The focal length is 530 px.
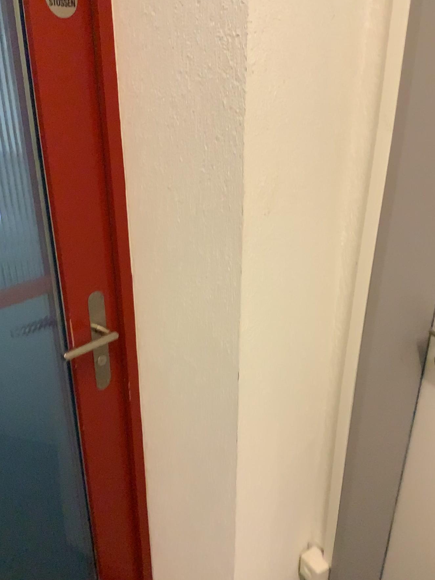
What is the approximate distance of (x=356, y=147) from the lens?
1.02 m

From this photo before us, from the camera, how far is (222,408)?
1.01 m

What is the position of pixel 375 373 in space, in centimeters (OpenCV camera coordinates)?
(33, 17, 110)

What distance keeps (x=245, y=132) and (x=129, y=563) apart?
121cm

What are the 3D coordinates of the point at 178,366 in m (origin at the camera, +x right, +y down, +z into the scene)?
(-0.08, 0.16, 1.07)

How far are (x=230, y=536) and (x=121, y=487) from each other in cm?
32

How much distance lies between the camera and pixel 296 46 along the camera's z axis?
81 cm

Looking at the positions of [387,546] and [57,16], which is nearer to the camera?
[57,16]

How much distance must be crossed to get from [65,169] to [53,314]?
1.00 feet

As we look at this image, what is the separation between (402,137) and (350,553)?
3.36 ft

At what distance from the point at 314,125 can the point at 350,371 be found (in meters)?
0.52

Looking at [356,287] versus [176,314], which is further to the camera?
[356,287]

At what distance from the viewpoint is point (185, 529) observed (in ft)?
4.12

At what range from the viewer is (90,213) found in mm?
1006

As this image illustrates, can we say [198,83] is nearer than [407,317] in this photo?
Yes

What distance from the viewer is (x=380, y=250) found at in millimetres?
980

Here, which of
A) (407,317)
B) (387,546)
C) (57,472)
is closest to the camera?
(407,317)

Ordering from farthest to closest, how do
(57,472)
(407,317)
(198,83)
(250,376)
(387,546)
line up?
(57,472)
(387,546)
(407,317)
(250,376)
(198,83)

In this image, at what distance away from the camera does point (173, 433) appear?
3.81 feet

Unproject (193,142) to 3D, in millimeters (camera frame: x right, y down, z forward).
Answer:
(-39, -239, 852)

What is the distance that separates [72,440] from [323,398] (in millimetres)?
627

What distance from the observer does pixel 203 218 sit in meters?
0.89

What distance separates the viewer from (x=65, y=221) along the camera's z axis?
968mm
